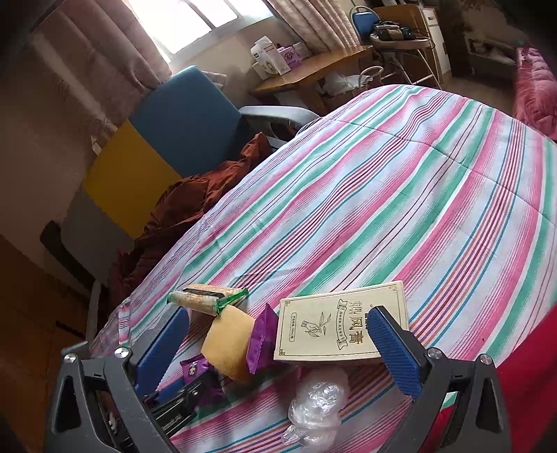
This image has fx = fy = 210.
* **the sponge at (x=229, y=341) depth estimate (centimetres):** 19.1
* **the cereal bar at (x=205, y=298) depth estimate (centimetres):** 23.5
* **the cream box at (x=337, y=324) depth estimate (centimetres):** 13.5
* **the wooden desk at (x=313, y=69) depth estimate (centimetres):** 65.4
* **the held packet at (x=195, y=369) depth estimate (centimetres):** 21.2
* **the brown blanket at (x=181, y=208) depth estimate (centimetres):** 50.3
